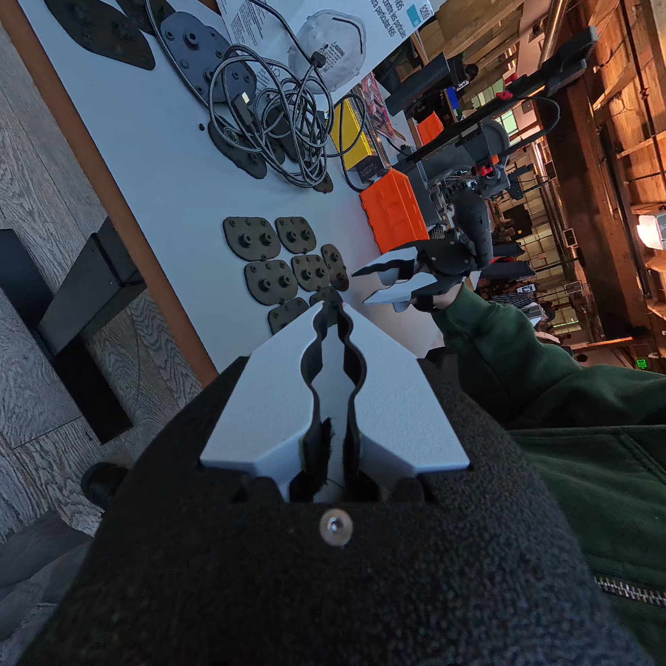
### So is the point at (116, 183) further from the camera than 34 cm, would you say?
No.

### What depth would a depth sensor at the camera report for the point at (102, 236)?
Close to 37.4 cm.

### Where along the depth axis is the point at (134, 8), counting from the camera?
It's about 24.9 cm away.

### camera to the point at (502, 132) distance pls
74.3 cm.

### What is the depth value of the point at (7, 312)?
It's 65.0 cm away.

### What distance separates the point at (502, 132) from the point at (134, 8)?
Looks like 83.4 cm.

